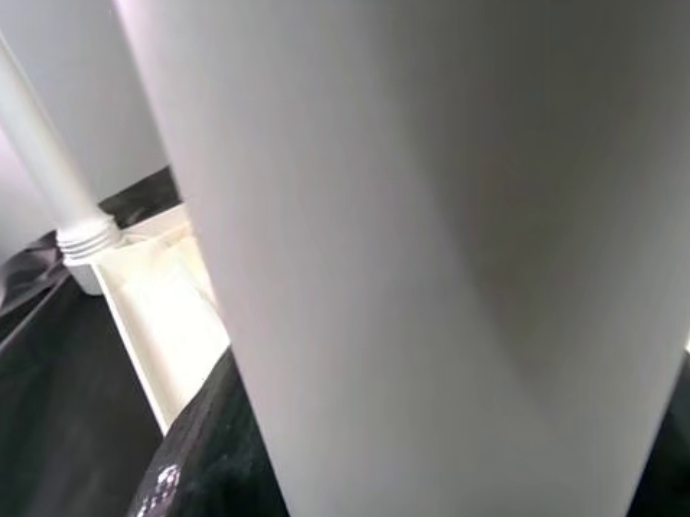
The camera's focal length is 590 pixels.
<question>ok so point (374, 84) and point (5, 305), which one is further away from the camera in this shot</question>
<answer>point (5, 305)</answer>
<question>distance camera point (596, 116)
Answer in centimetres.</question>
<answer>4.1 centimetres</answer>
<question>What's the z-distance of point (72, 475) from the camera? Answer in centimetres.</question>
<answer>31.0 centimetres</answer>
